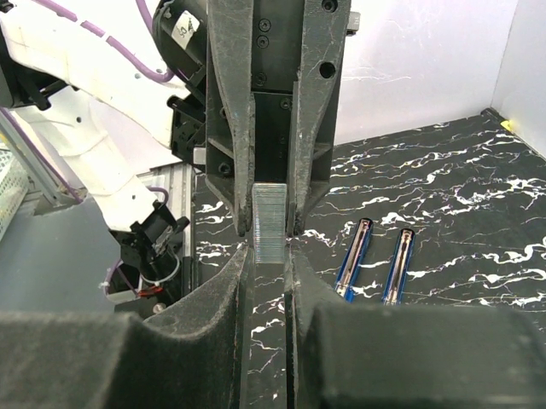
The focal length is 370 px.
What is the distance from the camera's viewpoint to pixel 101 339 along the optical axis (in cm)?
3.3

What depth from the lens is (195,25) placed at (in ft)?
0.827

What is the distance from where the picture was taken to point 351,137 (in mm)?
860

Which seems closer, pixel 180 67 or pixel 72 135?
pixel 180 67

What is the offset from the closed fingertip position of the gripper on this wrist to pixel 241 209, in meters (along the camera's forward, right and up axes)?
(0.003, -0.011, 0.017)

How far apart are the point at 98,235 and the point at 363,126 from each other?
24.34 inches

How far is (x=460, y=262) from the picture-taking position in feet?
1.855

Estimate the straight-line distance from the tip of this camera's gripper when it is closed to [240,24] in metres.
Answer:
0.104

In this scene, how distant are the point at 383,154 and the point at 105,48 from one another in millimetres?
606

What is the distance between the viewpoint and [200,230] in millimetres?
709

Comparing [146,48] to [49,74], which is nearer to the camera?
[49,74]

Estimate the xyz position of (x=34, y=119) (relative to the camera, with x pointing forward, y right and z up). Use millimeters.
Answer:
(418, -263, 94)

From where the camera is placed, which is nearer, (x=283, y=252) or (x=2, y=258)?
(x=283, y=252)

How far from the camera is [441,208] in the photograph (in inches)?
25.81

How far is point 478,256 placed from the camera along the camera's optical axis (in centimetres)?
57.1

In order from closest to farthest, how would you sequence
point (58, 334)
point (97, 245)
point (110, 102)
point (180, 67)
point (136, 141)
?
point (58, 334) → point (180, 67) → point (110, 102) → point (97, 245) → point (136, 141)

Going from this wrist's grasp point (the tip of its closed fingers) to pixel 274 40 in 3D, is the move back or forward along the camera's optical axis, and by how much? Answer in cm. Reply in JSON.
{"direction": "forward", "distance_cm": 3.1}

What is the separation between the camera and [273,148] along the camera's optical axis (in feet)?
0.662

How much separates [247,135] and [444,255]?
1.721 ft

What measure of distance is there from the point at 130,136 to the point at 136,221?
362 millimetres

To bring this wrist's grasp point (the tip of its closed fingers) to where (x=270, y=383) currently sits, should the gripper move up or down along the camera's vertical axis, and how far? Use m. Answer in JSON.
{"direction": "down", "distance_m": 0.214}

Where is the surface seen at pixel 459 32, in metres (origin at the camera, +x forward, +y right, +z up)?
(0.756, 0.391, 0.361)

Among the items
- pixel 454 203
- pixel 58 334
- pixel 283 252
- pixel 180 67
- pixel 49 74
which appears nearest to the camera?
pixel 58 334

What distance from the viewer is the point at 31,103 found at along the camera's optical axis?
400mm

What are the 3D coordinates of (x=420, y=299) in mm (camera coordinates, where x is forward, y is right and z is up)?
(531, 216, -140)

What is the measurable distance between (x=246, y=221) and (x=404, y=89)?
30.89 inches

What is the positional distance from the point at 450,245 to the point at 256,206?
21.41 inches
